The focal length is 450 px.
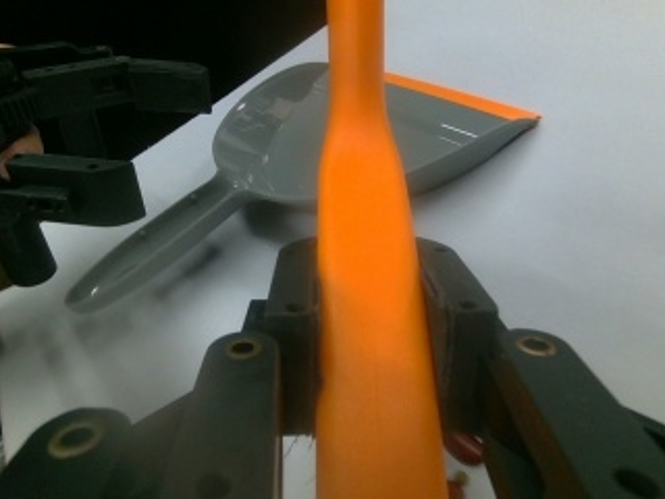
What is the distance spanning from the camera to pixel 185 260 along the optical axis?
27.2 centimetres

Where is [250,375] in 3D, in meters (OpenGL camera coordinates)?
(-0.011, -0.017, -0.062)

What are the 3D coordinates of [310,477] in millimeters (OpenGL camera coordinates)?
(-8, -85, -167)

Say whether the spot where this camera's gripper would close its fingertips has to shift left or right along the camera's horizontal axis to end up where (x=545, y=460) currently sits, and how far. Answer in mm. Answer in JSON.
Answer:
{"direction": "right", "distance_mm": 18}

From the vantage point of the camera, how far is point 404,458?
0.068 m

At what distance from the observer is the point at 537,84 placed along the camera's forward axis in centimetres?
27.1

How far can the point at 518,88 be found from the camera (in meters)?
0.275

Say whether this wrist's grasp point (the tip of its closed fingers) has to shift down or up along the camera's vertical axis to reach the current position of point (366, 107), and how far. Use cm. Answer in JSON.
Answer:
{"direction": "up", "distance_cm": 3.5}

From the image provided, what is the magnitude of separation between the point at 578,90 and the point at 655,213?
99mm

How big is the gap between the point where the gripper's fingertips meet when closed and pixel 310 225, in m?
0.145

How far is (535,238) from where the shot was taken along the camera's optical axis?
0.202 metres

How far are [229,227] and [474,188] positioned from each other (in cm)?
14.5

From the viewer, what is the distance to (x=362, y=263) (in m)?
0.079

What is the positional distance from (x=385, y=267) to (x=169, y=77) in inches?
7.19

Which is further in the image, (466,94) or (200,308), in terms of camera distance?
(466,94)

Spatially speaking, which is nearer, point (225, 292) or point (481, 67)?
point (225, 292)

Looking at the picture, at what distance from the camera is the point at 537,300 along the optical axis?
18.2 cm

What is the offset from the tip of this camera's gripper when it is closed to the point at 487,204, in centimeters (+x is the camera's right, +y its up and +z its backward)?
(7.0, 2.8, -11.1)

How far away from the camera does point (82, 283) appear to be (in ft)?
0.737

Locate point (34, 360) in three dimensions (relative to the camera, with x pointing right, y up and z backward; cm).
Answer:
(-17.5, -6.5, -25.9)

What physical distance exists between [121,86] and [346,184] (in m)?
0.181

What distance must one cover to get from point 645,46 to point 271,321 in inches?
11.62

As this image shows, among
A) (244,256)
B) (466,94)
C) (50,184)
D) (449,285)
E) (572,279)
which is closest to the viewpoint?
(449,285)

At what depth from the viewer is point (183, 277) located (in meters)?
0.263

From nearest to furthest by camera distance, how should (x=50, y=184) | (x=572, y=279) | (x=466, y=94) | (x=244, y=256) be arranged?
(x=50, y=184) < (x=572, y=279) < (x=244, y=256) < (x=466, y=94)

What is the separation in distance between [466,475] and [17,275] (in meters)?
0.243
